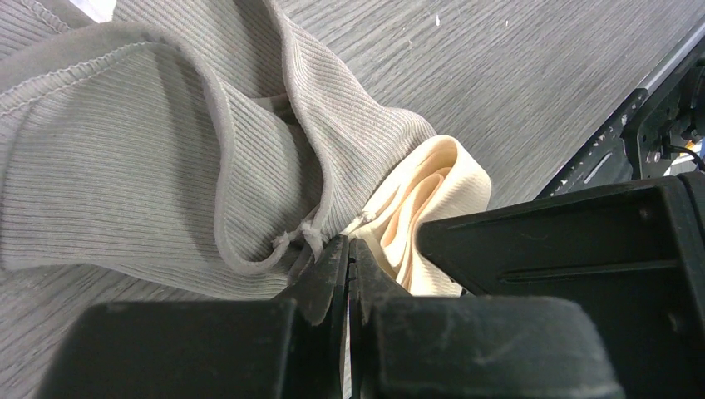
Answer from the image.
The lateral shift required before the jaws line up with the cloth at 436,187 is 37 millimetres to the right.
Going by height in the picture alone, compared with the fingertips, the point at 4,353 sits lower.
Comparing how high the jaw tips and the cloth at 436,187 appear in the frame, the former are lower.
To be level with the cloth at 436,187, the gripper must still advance 16 millimetres.
